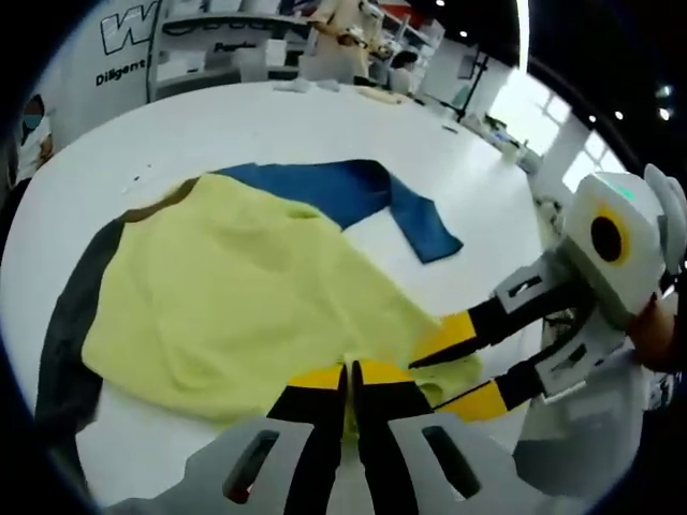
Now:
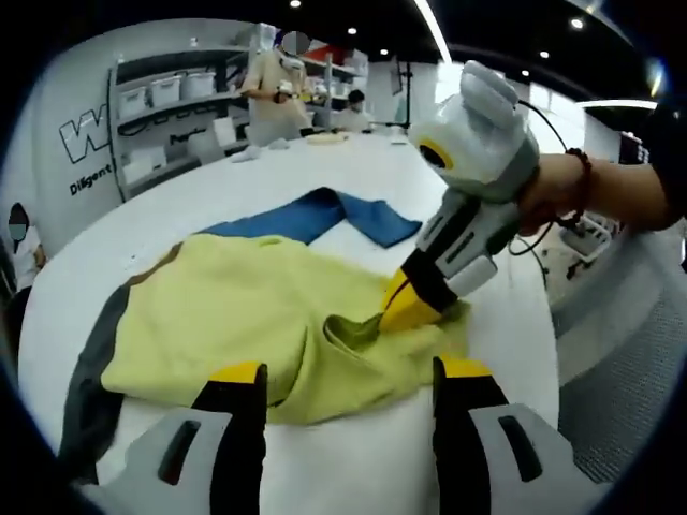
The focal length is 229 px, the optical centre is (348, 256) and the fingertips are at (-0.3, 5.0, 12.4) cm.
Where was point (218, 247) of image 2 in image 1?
[239, 200]
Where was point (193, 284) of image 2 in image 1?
[201, 245]
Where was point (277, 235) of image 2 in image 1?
[311, 206]
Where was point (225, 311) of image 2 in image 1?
[235, 297]
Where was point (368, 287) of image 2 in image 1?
[403, 313]
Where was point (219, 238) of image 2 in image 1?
[242, 188]
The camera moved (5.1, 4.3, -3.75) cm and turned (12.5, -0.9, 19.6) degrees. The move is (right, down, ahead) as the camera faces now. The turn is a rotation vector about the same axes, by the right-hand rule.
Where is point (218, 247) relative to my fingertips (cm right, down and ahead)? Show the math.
In image 1: (239, 200)
Lens distortion: significant, but it mostly cancels in the depth
With the camera's turn undone = (239, 200) rotated by (-12.5, 0.9, -19.6) degrees = (241, 288)
Shift in y = 288 − 247 = 41 px
Pixels from centre = 288 − 256 = 32 px
Depth = (focal length × move down − pixels from centre × move ahead) / shift = (229 × 4.3 − 32 × (-3.75)) / 41 = (984.7 − (-120)) / 41 = 1104.7 / 41 = 26.9 cm
Right of the camera ≈ -17.3 cm
Down from the camera ≈ -1.3 cm
From the fingertips = (right, down, depth) − fingertips = (-17.3, -1.3, 26.9) − (-0.3, 5.0, 12.4) = (-17.0, -6.3, 14.5) cm
Would closing now pinch that exact spot? no
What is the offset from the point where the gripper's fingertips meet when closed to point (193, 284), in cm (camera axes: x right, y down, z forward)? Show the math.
In image 1: (201, 245)
Lens distortion: significant, but it mostly cancels in the depth
With the camera's turn undone = (201, 245) rotated by (-12.5, 0.9, -19.6) degrees = (214, 345)
Shift in y = 345 − 284 = 61 px
Pixels from centre = 345 − 256 = 89 px
Depth = (focal length × move down − pixels from centre × move ahead) / shift = (229 × 4.3 − 89 × (-3.75)) / 61 = (984.7 − (-333.75)) / 61 = 1318.45 / 61 = 21.6 cm
Right of the camera ≈ -17.6 cm
Down from the camera ≈ 3.2 cm
From the fingertips = (right, down, depth) − fingertips = (-17.6, 3.2, 21.6) − (-0.3, 5.0, 12.4) = (-17.3, -1.8, 9.2) cm
Would closing now pinch that exact spot? no
